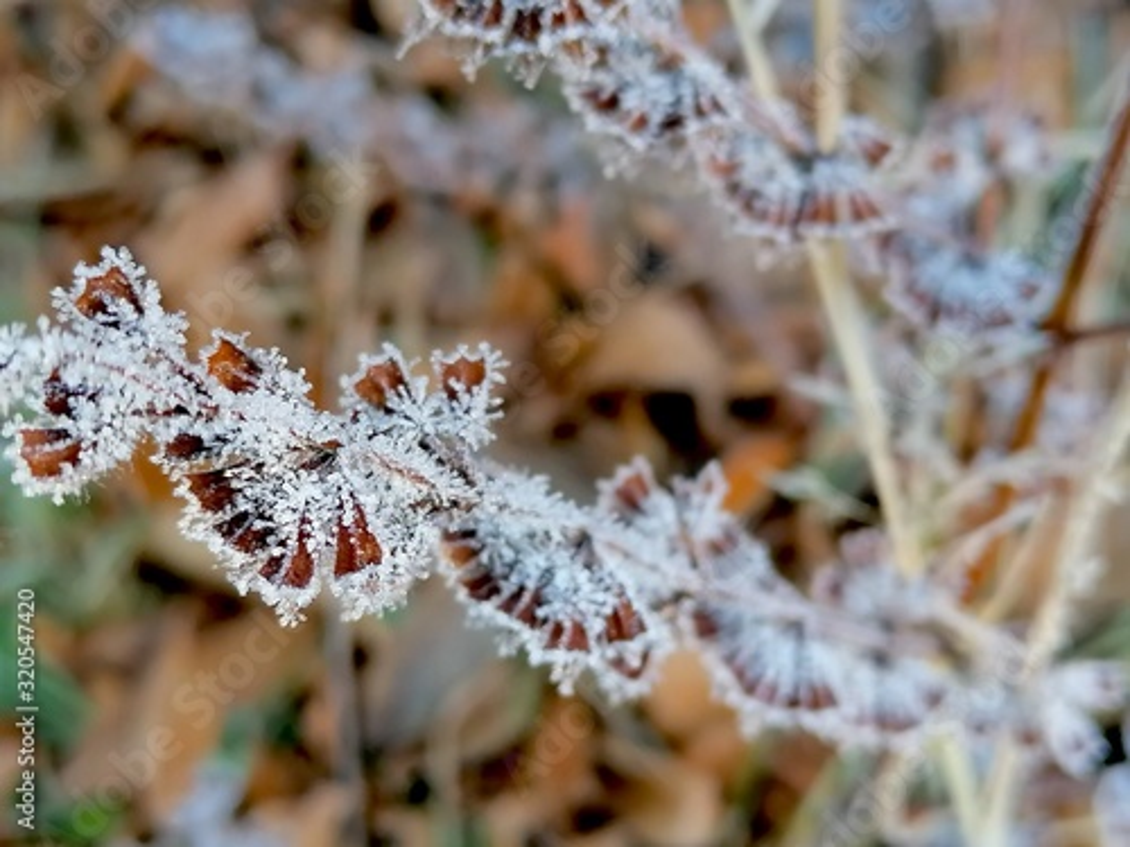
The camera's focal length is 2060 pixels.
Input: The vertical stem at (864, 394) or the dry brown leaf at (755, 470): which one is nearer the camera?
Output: the vertical stem
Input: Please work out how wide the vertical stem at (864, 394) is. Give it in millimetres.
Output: 3 millimetres
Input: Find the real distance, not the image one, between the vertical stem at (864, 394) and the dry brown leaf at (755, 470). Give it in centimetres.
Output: 8.1 centimetres
